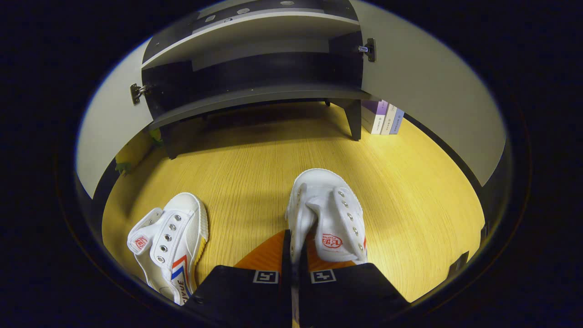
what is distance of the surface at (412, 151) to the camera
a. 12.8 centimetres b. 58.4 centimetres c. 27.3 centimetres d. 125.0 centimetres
c.
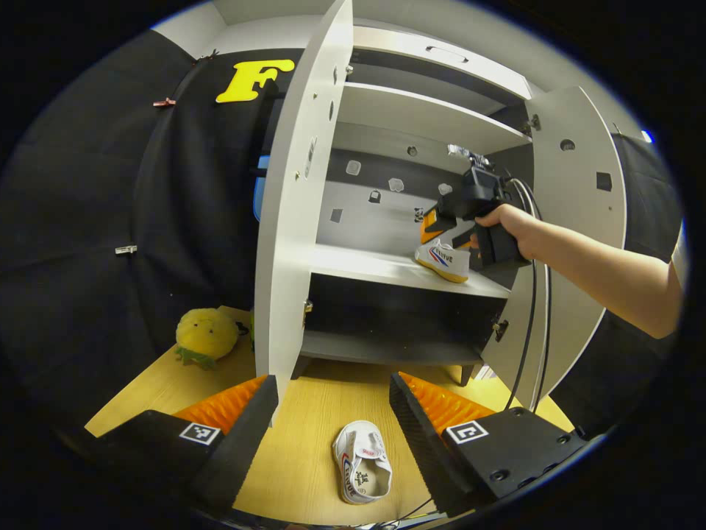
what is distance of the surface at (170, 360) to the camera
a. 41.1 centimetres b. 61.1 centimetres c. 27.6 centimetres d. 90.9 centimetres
a.
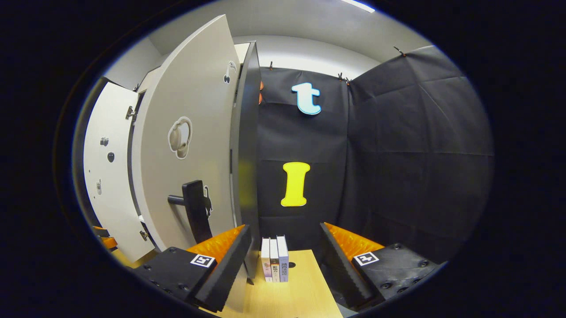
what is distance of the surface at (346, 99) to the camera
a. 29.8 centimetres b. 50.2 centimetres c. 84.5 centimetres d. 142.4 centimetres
c.
